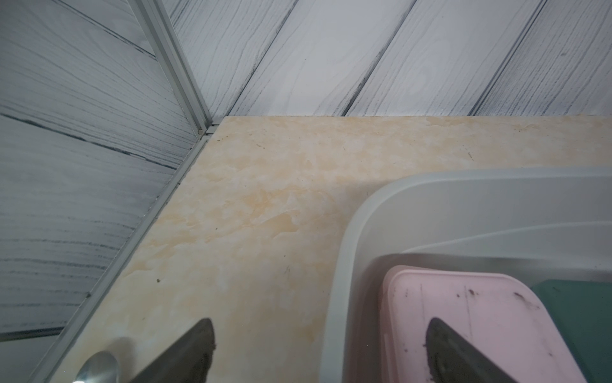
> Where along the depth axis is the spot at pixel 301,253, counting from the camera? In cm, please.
roughly 21.0 centimeters
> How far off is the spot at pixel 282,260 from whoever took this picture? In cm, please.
roughly 20.6 centimeters
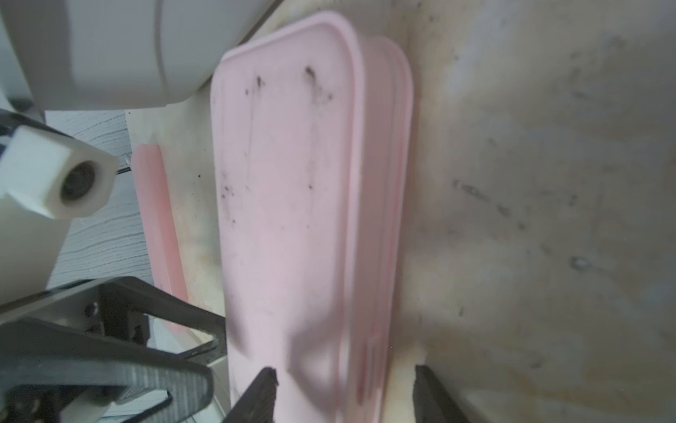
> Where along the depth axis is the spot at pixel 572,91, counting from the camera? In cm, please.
roughly 5.3 centimeters
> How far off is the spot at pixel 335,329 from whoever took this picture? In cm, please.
roughly 8.0 centimeters
